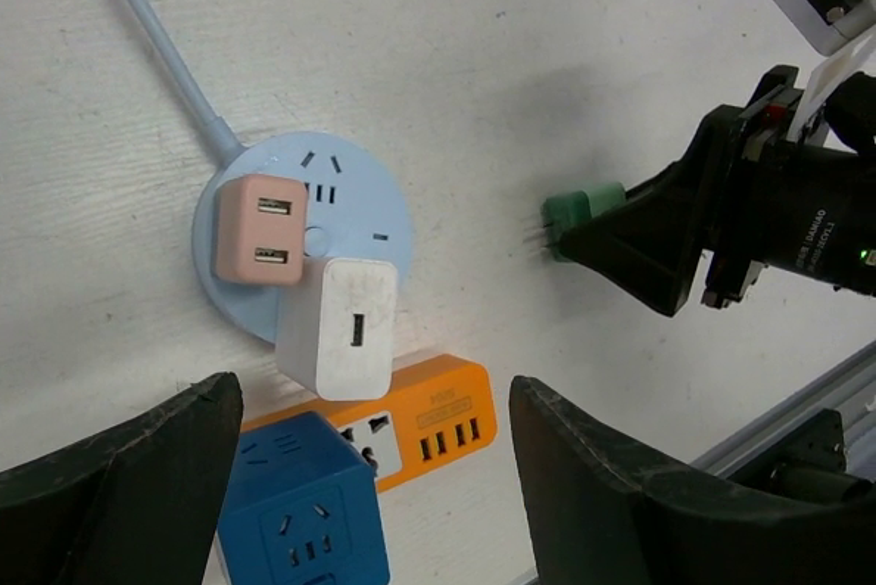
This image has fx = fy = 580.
1. Someone sees this photo directly on a screen. Which half, left or right, should they look at to find the plug located at x=262, y=208?
left
2. In a left-right flipped copy of this image, is the plug located at x=262, y=208 to the right or left of the gripper?
right
3. Moving the blue cube socket located at x=302, y=540 which way, left or right, would make it more off-centre in the picture?
left
